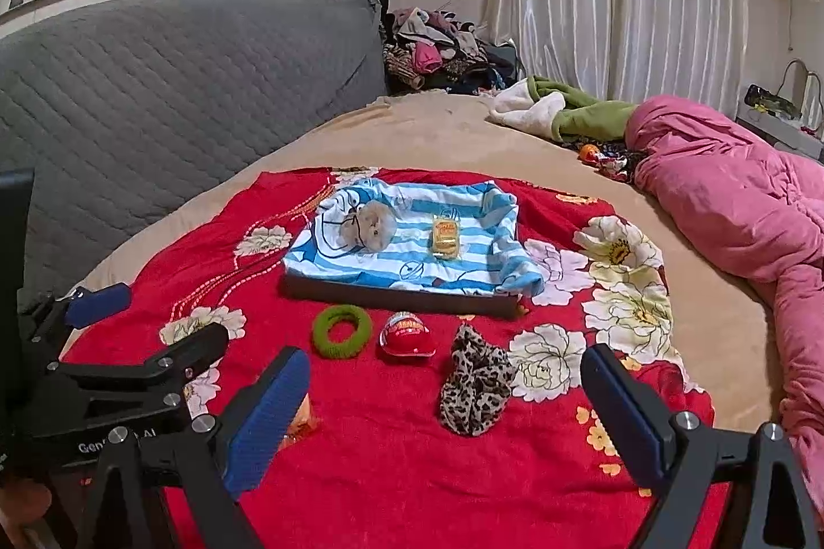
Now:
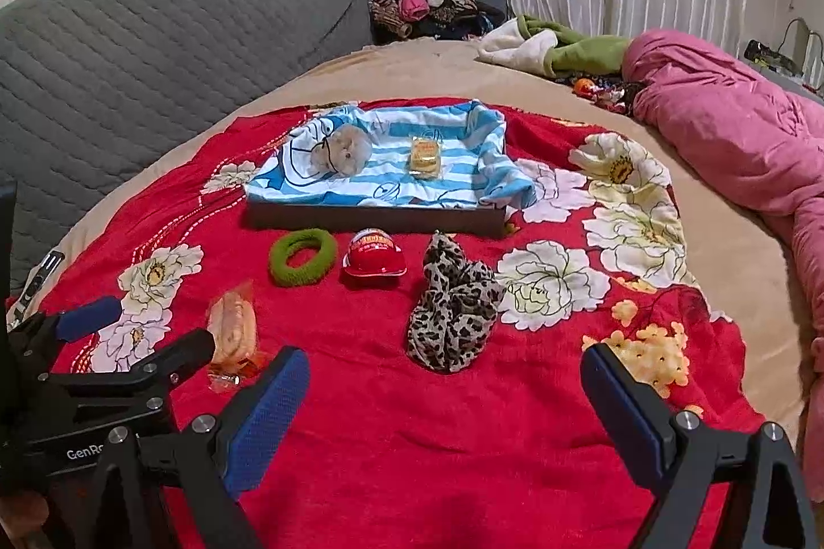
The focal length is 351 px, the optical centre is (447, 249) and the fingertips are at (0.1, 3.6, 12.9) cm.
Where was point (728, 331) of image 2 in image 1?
[698, 400]
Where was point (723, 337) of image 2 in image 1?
[694, 406]
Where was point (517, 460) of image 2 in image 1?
[525, 502]
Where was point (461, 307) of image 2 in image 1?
[483, 387]
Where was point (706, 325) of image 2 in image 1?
[679, 397]
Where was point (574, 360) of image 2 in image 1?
[569, 427]
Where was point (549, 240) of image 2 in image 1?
[553, 324]
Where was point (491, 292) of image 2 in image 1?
[506, 374]
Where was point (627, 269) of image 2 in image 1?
[618, 348]
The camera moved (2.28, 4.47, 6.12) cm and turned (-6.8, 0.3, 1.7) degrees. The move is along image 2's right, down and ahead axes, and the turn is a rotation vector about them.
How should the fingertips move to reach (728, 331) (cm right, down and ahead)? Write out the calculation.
Match in image 1: (698, 400)
Lens distortion: too large to triangulate
Depth by eye: about 21.1 cm
Right of the camera: about 22.8 cm
Down from the camera: about 6.6 cm
Offset = (right, down, depth) - fingertips = (22.8, 6.6, 21.1) - (0.1, 3.6, 12.9) = (22.7, 3.0, 8.2) cm
Would the fingertips close on that exact spot? no
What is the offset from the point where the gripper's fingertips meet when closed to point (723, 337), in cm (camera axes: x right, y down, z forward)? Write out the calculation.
Match in image 1: (694, 406)
Lens distortion: too large to triangulate
Depth by eye: about 20.7 cm
Right of the camera: about 21.9 cm
Down from the camera: about 7.0 cm
Offset = (right, down, depth) - fingertips = (21.9, 7.0, 20.7) - (0.1, 3.6, 12.9) = (21.8, 3.4, 7.8) cm
Would the fingertips close on that exact spot? no
